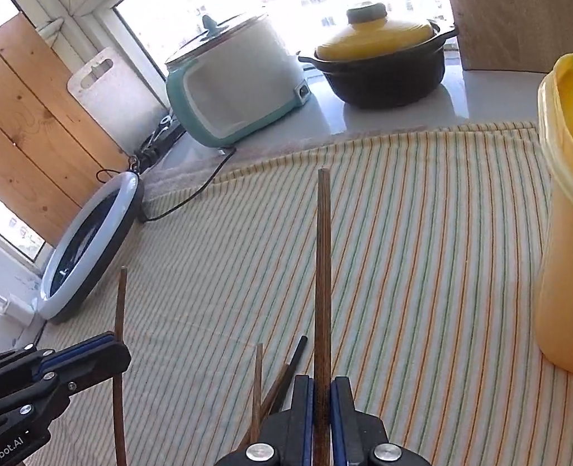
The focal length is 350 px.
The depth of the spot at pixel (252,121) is 0.458m.
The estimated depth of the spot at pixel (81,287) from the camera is 0.361m.
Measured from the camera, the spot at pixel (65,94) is 0.529m away.
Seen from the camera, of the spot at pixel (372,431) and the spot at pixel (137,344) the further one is the spot at pixel (137,344).
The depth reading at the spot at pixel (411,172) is 0.292m.
